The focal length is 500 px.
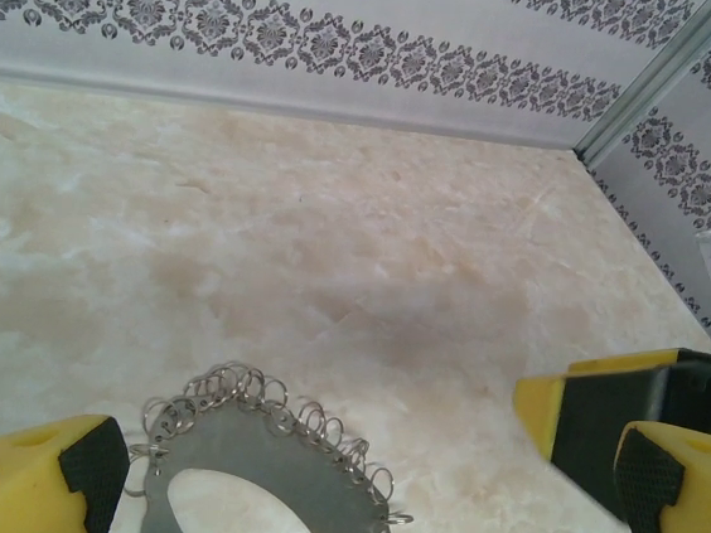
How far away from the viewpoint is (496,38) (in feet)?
1.979

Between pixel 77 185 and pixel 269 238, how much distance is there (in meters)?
0.157

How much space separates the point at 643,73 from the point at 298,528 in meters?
0.780

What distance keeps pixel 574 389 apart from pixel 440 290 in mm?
289

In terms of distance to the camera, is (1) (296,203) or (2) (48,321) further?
(1) (296,203)

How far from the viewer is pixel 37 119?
0.421 meters

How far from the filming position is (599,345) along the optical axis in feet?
1.703

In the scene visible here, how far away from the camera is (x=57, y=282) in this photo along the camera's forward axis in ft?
1.126

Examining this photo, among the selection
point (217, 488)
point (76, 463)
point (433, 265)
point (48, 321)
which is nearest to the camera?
point (76, 463)

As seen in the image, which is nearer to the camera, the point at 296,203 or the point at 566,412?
the point at 566,412

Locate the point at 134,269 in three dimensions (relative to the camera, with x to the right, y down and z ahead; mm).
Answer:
(-164, 2, 371)

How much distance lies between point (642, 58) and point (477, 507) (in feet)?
2.245

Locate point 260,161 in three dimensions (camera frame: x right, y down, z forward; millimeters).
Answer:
(-94, -104, 492)

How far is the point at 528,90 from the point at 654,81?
212 millimetres

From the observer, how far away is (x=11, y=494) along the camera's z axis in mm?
68

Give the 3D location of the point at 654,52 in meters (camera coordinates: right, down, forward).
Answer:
(0.438, -0.314, 0.706)

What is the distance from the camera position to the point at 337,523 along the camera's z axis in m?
0.315

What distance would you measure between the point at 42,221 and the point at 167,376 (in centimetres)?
15.3

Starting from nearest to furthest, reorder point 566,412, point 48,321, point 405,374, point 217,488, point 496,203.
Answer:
point 566,412 < point 217,488 < point 48,321 < point 405,374 < point 496,203

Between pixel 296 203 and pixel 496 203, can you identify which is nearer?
pixel 296 203

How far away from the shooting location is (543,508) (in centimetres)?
37.7

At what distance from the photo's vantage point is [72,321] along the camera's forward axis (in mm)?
331

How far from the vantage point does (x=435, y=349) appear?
17.03 inches
